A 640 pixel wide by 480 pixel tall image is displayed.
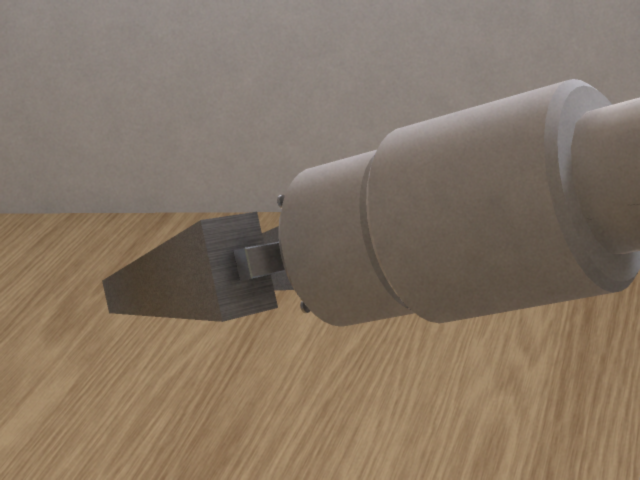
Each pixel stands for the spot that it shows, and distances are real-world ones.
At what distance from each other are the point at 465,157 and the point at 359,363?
71.04 inches

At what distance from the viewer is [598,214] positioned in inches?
16.15

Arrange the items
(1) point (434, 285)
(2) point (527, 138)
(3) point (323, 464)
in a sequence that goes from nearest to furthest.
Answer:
(2) point (527, 138), (1) point (434, 285), (3) point (323, 464)

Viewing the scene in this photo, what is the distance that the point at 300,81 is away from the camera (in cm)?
262.2

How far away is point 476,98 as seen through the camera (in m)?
2.63

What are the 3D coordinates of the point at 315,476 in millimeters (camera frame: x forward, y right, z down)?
(1936, -7, 344)

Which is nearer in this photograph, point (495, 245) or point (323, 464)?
point (495, 245)

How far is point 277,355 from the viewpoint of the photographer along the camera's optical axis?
2240 mm

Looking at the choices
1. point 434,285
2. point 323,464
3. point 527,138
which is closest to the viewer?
point 527,138

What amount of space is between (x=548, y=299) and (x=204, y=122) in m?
2.27

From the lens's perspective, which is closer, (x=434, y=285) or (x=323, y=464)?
(x=434, y=285)

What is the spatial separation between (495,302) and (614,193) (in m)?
0.06

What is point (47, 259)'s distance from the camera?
257.1 cm

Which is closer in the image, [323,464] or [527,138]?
[527,138]

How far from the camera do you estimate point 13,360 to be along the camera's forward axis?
7.344 feet

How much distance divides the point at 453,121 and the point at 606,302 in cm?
200.8

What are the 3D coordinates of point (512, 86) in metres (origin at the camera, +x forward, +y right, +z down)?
(2.618, 0.379, -0.302)

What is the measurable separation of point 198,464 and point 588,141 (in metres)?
1.62

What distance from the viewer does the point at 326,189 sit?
1.528 ft

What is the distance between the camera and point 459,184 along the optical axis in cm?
42.3

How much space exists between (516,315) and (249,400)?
1.733 feet

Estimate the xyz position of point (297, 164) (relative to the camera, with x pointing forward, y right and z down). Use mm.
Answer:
(2701, -46, -153)

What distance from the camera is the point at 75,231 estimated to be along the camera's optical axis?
2681mm
